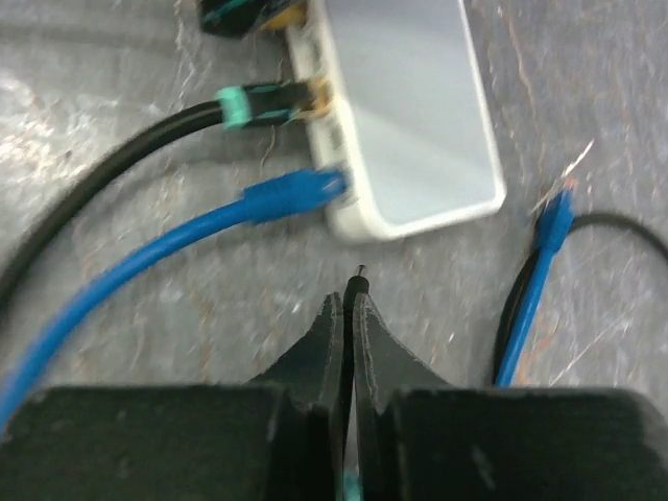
Guess how far the surface at 367,92 is from the lens.
a. 35.0 centimetres
b. 15.4 centimetres
c. 23.2 centimetres
b
Guess how far the surface at 529,177 is from the lens.
a. 43.5 centimetres
b. 172.6 centimetres
c. 86.6 centimetres
d. 21.8 centimetres
d
Guess how far the surface at 188,461 is from the lens.
a. 3.1 centimetres
b. 5.4 centimetres
c. 1.0 centimetres
d. 1.8 centimetres
a
Guess how far the surface at 521,349 is from the lens.
a. 4.3 centimetres
b. 19.0 centimetres
c. 39.8 centimetres
d. 9.1 centimetres
b
Guess how far the surface at 229,163 is from the lens.
a. 15.7 centimetres
b. 25.6 centimetres
a
Guess how far the surface at 555,104 is from the lens.
a. 14.8 centimetres
b. 36.3 centimetres
c. 23.2 centimetres
d. 56.9 centimetres
c
does the camera sit more than 23 centimetres from the surface at 157,379
a. Yes
b. No
b
Please estimate how far the surface at 188,461 lies from the surface at 555,104.
a. 15.9 centimetres
b. 25.4 centimetres
b
